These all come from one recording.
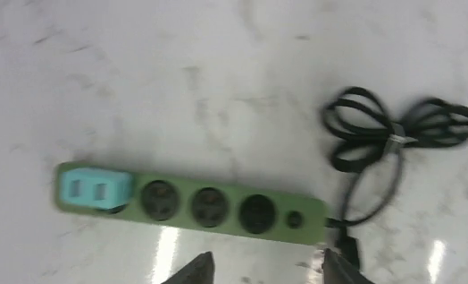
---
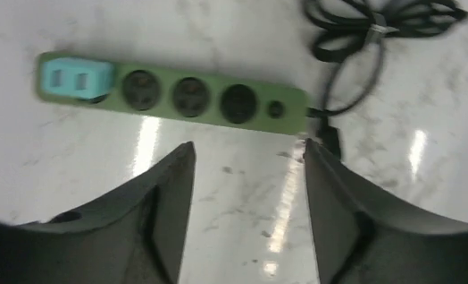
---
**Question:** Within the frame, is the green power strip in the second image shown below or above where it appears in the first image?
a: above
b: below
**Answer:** a: above

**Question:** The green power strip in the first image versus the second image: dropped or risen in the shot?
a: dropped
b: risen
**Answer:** a: dropped

